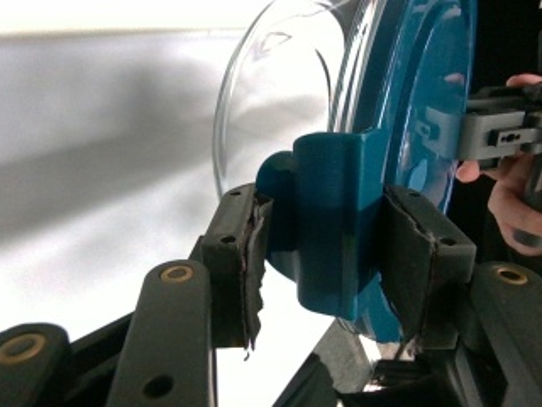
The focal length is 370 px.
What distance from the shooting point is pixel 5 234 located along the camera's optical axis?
164 millimetres

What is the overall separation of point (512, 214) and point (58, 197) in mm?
287

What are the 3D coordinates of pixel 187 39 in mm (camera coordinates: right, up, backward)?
(-59, 115, -262)

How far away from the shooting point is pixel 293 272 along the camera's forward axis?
111mm

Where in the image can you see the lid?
(424, 94)

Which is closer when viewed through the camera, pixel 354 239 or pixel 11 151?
pixel 354 239

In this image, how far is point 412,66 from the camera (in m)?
0.107

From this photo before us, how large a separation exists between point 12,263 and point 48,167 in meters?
0.047

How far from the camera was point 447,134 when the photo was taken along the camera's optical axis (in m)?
0.184

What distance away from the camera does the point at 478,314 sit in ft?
0.209

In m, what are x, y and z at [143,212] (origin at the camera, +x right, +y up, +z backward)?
(-0.072, -0.005, -0.212)

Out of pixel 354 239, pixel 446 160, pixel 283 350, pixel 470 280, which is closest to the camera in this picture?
pixel 470 280

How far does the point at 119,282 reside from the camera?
19.5 cm

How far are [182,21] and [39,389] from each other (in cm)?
24.4

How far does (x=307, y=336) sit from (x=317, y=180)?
0.738 ft

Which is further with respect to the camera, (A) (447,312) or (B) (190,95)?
(B) (190,95)

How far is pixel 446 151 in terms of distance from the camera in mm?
189

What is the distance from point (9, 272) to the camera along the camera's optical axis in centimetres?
16.2
